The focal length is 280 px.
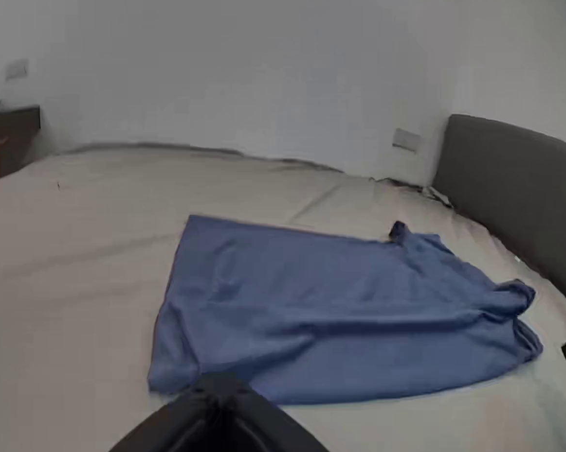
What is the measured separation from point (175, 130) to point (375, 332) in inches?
49.99

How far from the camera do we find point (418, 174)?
60.31 inches

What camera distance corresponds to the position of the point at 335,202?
2.697 ft

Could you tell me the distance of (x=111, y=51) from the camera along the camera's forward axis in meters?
1.007

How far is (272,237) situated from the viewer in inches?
19.92

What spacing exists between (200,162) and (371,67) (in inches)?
39.32

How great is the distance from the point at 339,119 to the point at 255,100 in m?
0.430

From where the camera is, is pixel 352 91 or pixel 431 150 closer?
pixel 352 91

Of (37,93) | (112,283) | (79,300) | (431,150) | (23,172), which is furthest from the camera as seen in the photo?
(431,150)

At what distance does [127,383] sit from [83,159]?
3.335ft

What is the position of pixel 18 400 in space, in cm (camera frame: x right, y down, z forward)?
(-21.0, 14.2, 11.9)

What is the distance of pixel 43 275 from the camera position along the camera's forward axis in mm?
263

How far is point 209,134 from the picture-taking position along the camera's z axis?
4.199ft

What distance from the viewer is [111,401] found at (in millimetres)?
160

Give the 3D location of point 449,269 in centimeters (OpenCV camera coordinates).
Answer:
(36.6, 8.3, 53.8)

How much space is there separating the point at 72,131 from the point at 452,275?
1.677 metres

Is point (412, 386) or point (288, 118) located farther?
point (288, 118)

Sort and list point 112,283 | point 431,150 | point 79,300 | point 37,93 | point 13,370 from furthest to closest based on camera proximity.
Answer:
point 431,150, point 37,93, point 112,283, point 79,300, point 13,370

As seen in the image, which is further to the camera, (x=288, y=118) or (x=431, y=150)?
(x=431, y=150)

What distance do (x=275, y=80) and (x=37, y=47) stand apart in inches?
51.29

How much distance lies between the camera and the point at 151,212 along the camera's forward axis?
0.505m

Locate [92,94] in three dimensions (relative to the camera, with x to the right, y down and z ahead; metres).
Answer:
(-0.910, -0.707, 1.071)

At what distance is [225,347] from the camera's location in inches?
9.77
